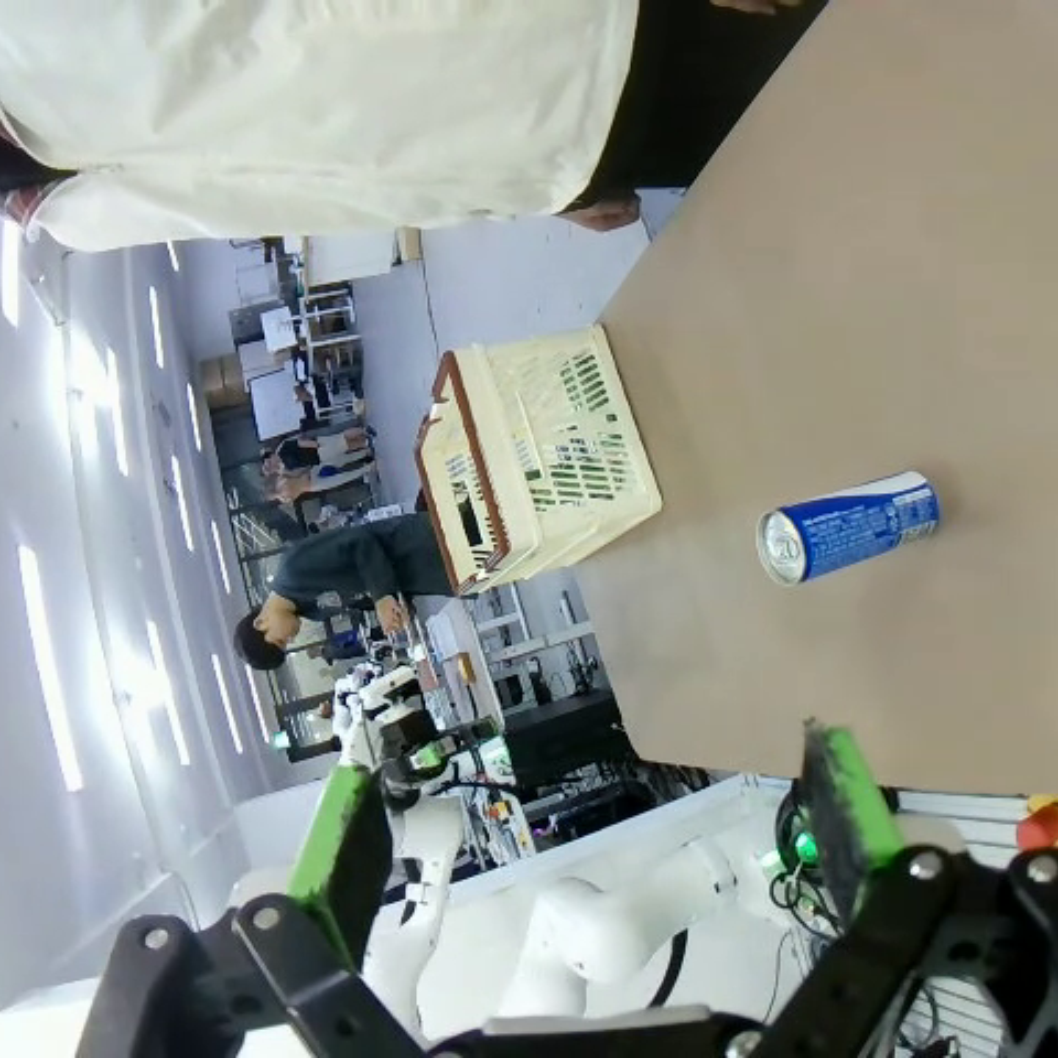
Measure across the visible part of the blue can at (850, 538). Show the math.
Actual size ≈ 5.1 cm
Edge pixels: (838, 493), (858, 563)
Size in pixels = sqrt((858 - 838)^2 + (563 - 493)^2) = 73 px
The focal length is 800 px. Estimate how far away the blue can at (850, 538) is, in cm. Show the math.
Depth = focal length * actual size / size in pixels = 800 * 5.1 / 73 = 55.9 cm
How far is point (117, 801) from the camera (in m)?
3.224
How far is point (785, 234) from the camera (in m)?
0.625
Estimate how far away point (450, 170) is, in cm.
66.6
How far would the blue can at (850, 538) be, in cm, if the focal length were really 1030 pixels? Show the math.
Depth = focal length * actual size / size in pixels = 1030 * 5.1 / 73 = 72.0 cm
